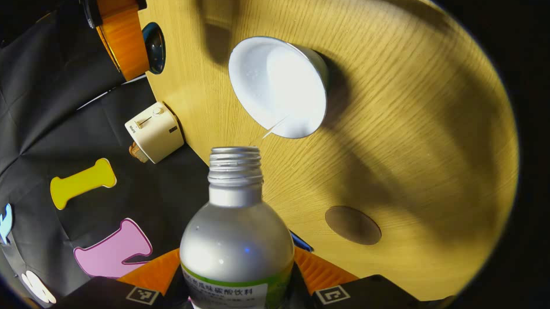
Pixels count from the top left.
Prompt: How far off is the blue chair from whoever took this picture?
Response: This photo doesn't show any blue chair.

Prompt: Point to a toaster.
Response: (154, 132)

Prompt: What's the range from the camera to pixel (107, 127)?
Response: The camera is 22.1 inches from pixel (107, 127).

